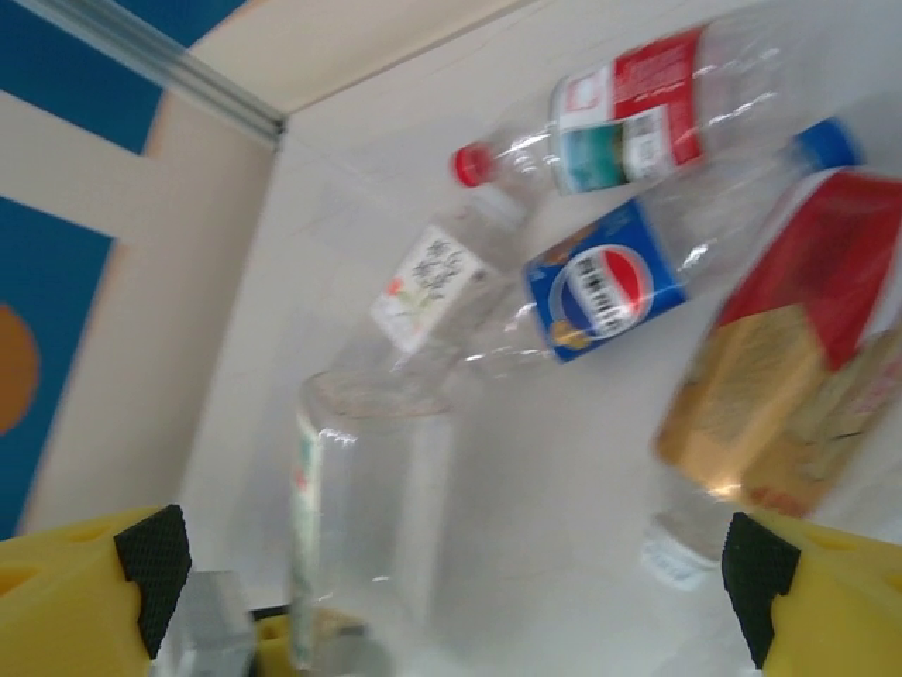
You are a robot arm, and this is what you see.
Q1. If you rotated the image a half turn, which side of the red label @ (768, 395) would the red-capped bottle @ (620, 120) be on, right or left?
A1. right

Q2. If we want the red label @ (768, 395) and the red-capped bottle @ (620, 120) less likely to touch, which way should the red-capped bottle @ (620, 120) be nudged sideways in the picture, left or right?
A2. left

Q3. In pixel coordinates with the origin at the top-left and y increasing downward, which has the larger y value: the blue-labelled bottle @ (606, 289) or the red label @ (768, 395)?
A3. the red label

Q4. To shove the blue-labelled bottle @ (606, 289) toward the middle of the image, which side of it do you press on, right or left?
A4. right

